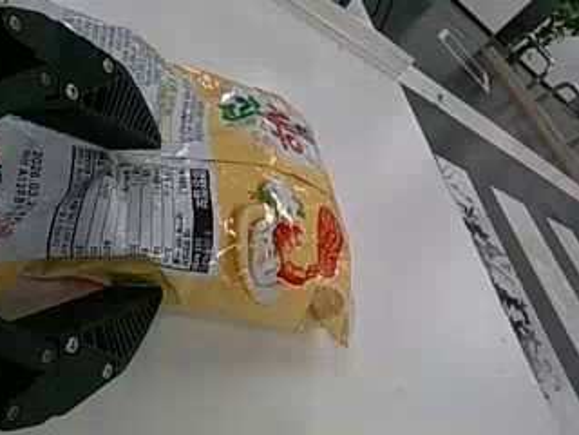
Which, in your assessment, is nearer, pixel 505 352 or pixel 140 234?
pixel 140 234

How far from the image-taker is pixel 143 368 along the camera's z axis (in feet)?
0.610

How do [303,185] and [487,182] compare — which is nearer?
[303,185]

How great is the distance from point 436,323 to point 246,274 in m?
0.232

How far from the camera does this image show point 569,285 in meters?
2.992

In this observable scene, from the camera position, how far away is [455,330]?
35.7 cm

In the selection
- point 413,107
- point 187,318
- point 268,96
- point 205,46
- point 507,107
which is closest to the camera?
point 187,318

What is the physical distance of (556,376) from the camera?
6.818ft

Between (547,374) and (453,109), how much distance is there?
2602 millimetres

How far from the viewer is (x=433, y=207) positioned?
47.2 centimetres

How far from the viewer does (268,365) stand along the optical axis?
226mm

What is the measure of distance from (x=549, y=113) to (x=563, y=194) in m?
2.764

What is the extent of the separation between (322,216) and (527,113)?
753.2 centimetres

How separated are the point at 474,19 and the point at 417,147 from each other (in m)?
10.086

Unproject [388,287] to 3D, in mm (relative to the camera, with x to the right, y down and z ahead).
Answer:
(84, 59, 334)

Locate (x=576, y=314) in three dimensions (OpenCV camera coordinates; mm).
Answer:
(2016, 682, 2740)

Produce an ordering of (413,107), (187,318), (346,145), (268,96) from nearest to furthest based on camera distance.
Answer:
(187,318) → (268,96) → (346,145) → (413,107)

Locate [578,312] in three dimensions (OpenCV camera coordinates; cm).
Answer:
(206.3, 68.0, 278.6)

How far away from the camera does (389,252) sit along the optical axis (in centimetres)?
36.5

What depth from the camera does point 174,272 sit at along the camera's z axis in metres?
0.167

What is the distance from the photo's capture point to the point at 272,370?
22.6 centimetres

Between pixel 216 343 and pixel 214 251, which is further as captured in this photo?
pixel 216 343

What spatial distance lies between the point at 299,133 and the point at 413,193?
252mm
